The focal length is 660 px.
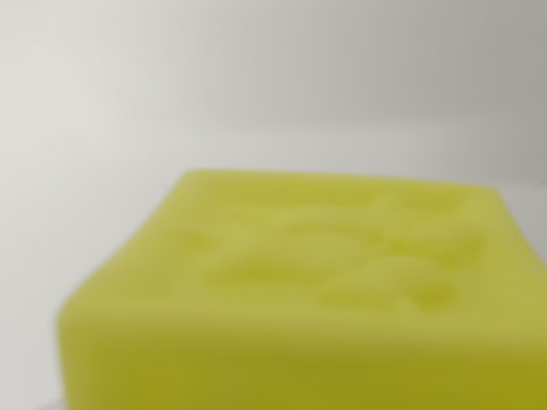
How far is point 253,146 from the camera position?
0.751 ft

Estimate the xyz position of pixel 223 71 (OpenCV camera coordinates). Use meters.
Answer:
(-0.016, -0.044, 0.221)

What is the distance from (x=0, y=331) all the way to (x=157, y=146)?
0.095 metres

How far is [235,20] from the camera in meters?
0.215

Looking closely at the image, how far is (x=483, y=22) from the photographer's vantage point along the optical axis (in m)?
0.208

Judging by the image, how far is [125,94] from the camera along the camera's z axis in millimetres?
227

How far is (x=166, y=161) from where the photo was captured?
0.763 feet

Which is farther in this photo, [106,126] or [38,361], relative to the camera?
[38,361]

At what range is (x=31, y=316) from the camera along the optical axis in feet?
0.845

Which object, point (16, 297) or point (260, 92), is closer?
point (260, 92)

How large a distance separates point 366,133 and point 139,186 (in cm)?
8.1

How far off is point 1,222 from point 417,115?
0.495ft

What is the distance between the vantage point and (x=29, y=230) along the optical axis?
0.807ft

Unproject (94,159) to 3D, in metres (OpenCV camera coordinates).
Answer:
(-0.061, -0.016, 0.235)

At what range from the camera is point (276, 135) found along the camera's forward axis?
0.226m

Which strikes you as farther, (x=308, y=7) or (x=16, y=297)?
(x=16, y=297)

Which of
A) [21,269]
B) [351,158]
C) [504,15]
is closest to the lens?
[504,15]

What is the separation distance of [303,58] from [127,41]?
0.058m

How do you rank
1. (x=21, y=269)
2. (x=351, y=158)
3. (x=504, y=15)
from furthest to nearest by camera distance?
(x=21, y=269)
(x=351, y=158)
(x=504, y=15)

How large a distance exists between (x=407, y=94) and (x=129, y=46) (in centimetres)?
9.3

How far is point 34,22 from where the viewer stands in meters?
0.221

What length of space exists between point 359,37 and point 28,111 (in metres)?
0.114

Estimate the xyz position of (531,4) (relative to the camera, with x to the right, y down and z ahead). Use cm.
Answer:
(8.3, -6.4, 20.4)
